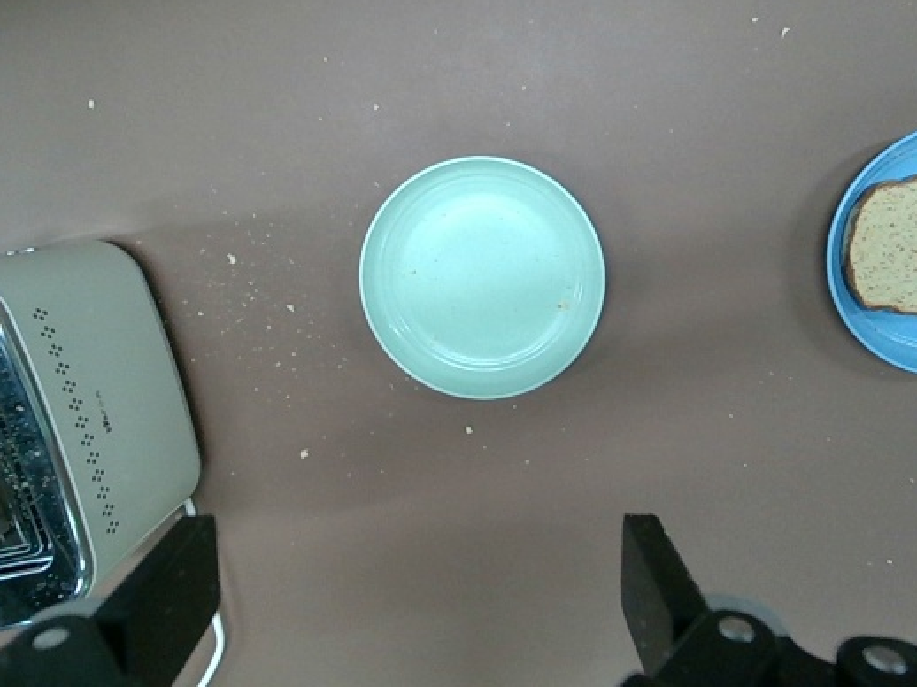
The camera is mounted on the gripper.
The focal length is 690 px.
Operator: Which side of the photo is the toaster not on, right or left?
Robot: right
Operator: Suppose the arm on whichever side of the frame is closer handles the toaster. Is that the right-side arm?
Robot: no
